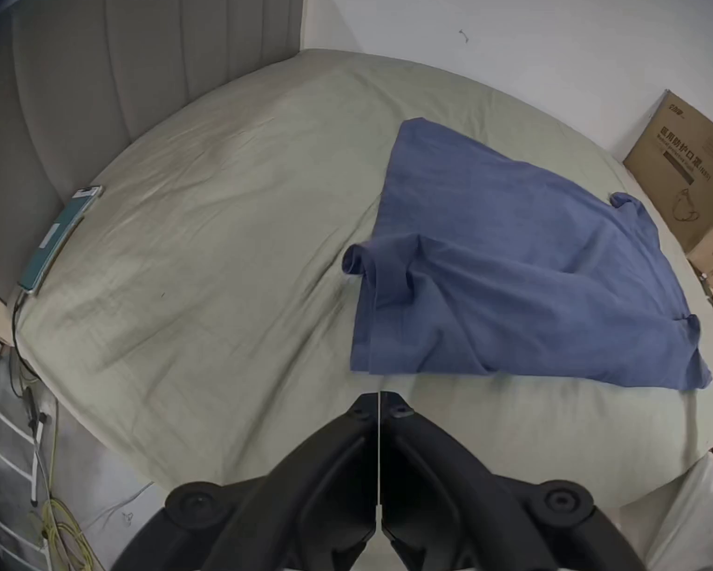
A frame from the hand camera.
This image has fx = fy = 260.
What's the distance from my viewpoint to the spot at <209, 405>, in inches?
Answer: 5.3 inches
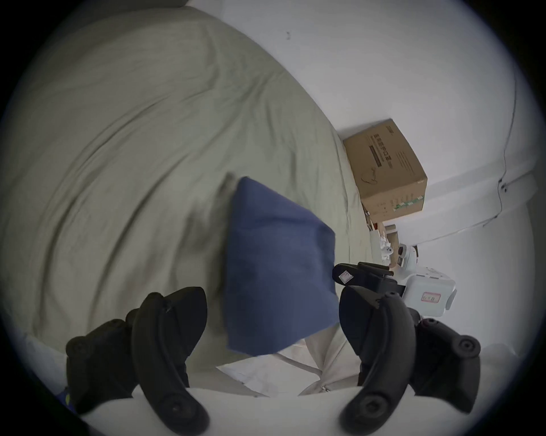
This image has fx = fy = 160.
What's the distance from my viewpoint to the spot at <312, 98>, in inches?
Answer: 34.4 inches
